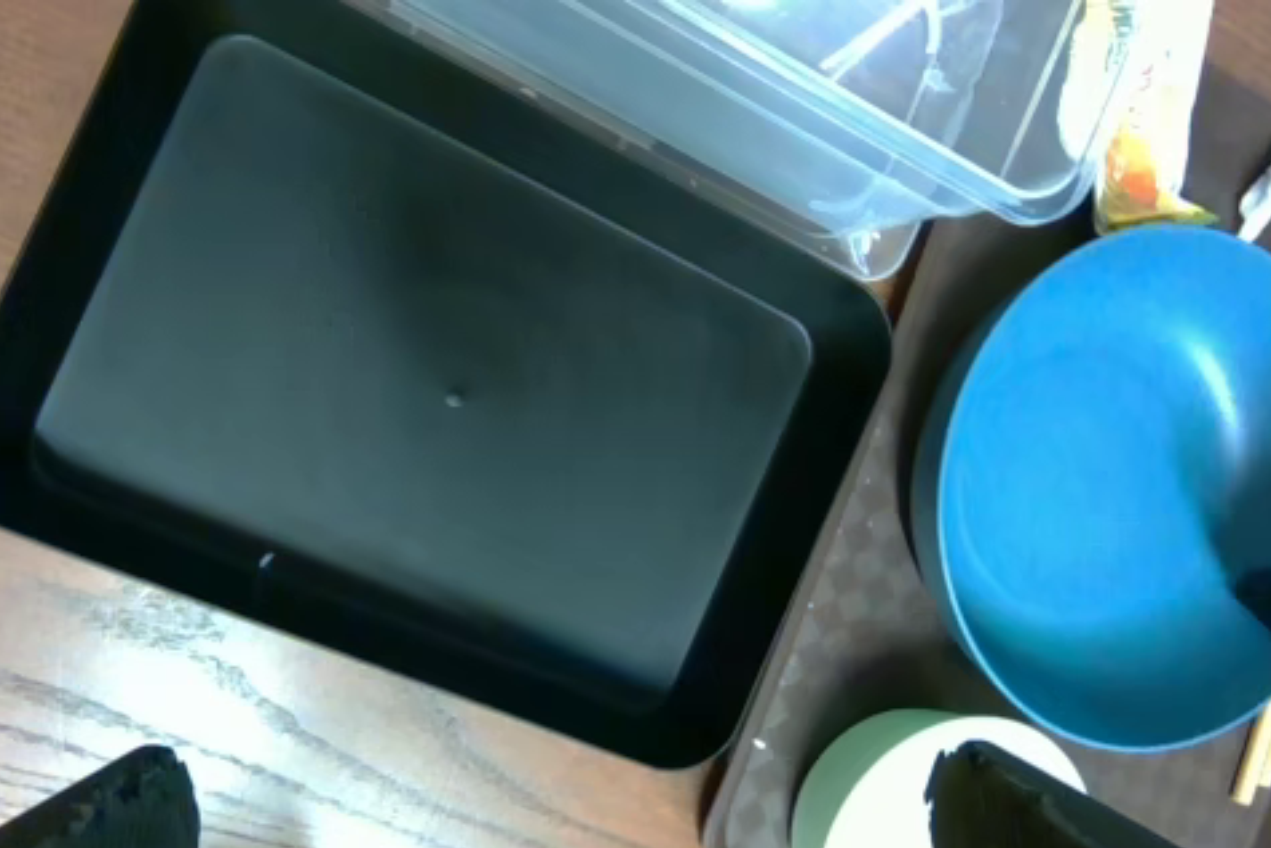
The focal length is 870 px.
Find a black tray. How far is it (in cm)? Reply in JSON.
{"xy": [410, 386], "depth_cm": 31.5}
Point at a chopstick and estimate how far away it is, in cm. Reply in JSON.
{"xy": [1266, 739], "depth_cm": 40.7}
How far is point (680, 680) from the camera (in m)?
0.343
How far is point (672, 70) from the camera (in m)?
0.271
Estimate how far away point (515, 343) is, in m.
0.322
